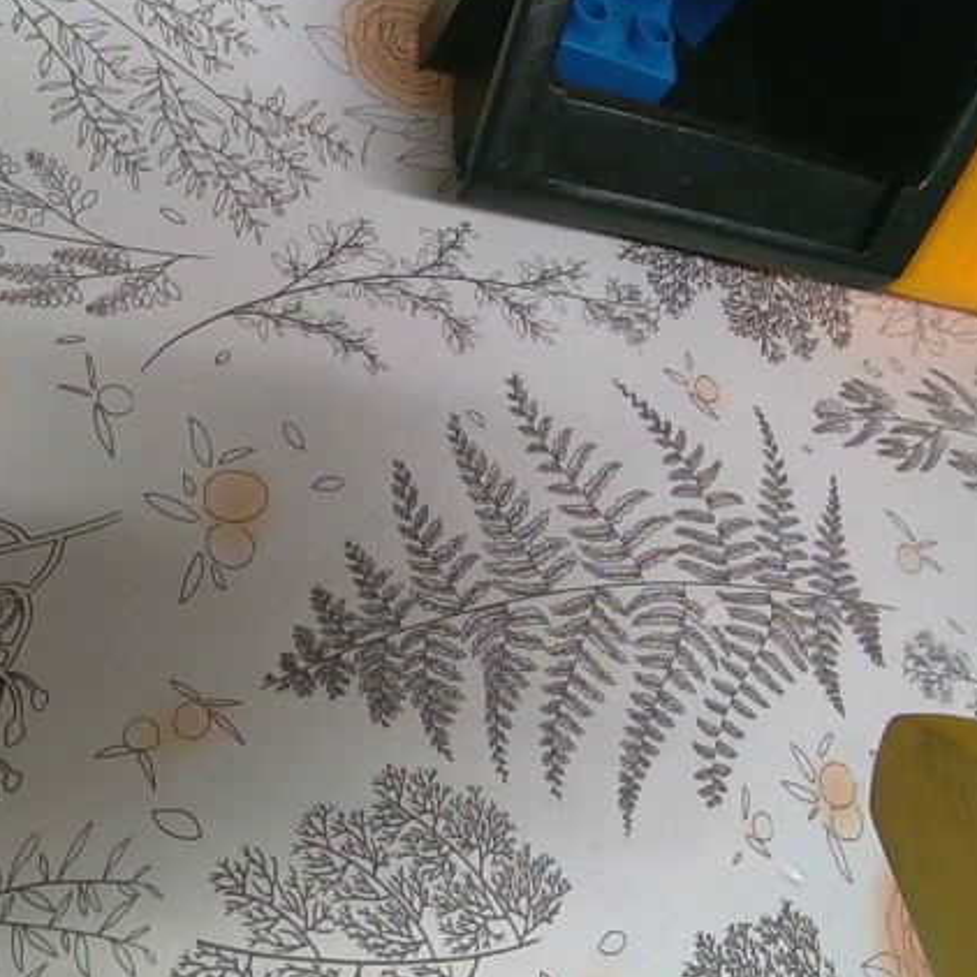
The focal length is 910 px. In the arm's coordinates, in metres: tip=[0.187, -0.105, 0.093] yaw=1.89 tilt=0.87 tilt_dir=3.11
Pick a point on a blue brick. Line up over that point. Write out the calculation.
Blue brick: pixel (619, 38)
Spot straight below the gripper: (253, 761)
Offset right in the image ~ 0.063 m
Offset up in the image ~ 0.149 m
Image right, in the arm's axes = (cos(yaw), sin(yaw)) = (cos(1.89), sin(1.89)) = (-0.314, 0.949)
Image up, in the arm's axes = (-sin(yaw), cos(yaw)) = (-0.949, -0.314)
Move = offset right * image right + offset up * image up = 0.063 * (-0.314, 0.949) + 0.149 * (-0.949, -0.314) = (-0.161, 0.013) m
New position = tip + move = (0.187, -0.105) + (-0.161, 0.013) = (0.026, -0.092) m
Length of the move = sqrt((-0.161)**2 + 0.013**2) = 0.162 m
Lined up already (within 0.02 m)? 0.162 >= 0.02, so no
